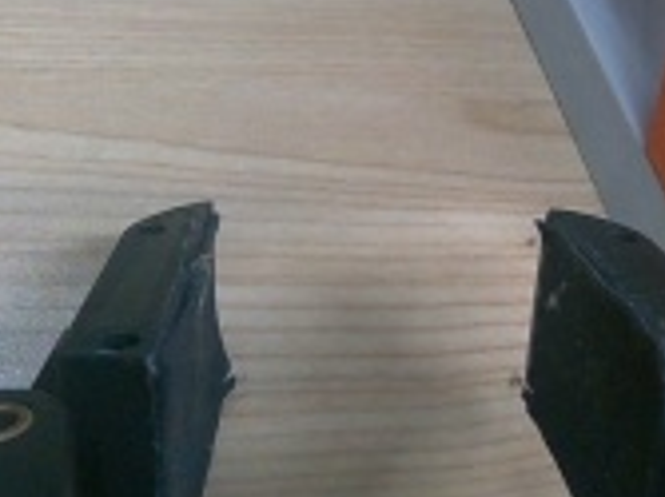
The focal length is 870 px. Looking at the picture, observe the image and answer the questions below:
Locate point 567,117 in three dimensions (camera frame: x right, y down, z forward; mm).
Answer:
(42, -23, 156)

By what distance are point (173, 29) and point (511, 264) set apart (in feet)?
0.214

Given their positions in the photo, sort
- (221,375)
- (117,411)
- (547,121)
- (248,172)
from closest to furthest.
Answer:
(117,411) → (221,375) → (248,172) → (547,121)

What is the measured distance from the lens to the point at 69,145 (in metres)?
0.120

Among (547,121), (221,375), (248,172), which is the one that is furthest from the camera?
(547,121)

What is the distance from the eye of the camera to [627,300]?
3.20 inches

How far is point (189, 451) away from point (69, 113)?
0.205 feet

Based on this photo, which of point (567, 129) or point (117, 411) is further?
point (567, 129)

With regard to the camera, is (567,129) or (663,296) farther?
(567,129)

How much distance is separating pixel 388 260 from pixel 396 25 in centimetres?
5.0

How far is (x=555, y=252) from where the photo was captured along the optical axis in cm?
9.6

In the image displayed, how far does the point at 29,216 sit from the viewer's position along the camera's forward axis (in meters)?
0.112

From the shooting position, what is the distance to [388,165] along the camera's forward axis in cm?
13.7

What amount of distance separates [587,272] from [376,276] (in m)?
0.042

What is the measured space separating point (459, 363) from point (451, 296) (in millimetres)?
11

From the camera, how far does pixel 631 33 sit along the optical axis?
0.517ft

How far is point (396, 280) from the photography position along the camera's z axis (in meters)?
0.126

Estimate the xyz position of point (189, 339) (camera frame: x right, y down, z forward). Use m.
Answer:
(-0.013, 0.009, 0.080)

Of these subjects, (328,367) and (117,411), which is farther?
(328,367)

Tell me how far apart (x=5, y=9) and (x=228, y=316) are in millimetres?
59

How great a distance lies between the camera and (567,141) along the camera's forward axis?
15.4 cm

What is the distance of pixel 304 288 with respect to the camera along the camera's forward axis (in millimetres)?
121

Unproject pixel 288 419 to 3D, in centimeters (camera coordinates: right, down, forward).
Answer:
(-0.6, 2.2, 10.9)
